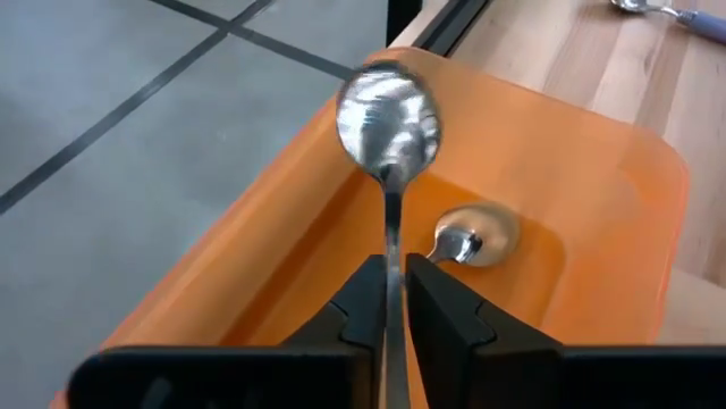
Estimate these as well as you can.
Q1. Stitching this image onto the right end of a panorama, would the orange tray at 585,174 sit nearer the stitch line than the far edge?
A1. No.

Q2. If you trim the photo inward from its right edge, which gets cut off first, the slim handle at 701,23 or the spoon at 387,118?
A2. The slim handle.

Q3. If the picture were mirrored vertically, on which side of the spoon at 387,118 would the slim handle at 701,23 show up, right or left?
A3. Right.

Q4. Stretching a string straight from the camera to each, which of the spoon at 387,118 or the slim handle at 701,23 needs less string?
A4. The spoon.

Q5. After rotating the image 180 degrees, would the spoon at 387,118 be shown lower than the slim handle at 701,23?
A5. No.

